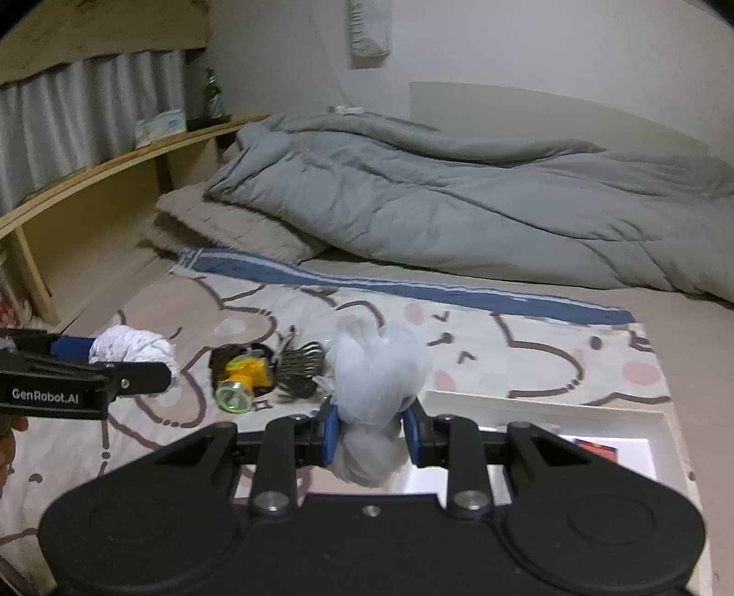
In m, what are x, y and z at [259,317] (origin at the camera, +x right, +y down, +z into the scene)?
(-0.199, -0.001, 0.571)

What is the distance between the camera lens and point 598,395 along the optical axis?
1.289ft

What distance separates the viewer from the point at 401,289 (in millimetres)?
610

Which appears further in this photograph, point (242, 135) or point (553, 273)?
point (242, 135)

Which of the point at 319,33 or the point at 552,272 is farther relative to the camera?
the point at 319,33

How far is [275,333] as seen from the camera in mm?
540

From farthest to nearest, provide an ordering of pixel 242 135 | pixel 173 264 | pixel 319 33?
pixel 319 33, pixel 173 264, pixel 242 135

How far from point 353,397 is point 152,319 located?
60.4cm

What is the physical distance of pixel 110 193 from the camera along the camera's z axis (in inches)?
30.78

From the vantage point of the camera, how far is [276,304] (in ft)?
1.938

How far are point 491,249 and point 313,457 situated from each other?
2.080ft

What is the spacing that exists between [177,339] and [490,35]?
48.31 inches

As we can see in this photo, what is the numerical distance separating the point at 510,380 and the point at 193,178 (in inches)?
44.93

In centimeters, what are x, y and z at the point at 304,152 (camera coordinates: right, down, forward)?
(-17.4, -41.0, 76.4)

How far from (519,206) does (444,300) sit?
0.301 m

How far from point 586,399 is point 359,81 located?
1172mm

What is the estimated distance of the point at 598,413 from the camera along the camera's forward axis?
322 millimetres

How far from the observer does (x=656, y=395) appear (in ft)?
1.144

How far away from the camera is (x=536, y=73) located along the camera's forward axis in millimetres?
807

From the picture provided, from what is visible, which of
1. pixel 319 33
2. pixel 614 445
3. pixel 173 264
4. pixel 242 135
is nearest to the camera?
pixel 614 445

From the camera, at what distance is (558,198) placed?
644 millimetres

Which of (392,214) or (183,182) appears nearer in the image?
(392,214)

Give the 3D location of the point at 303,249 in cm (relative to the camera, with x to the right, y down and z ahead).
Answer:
(-16.3, -15.8, 76.4)
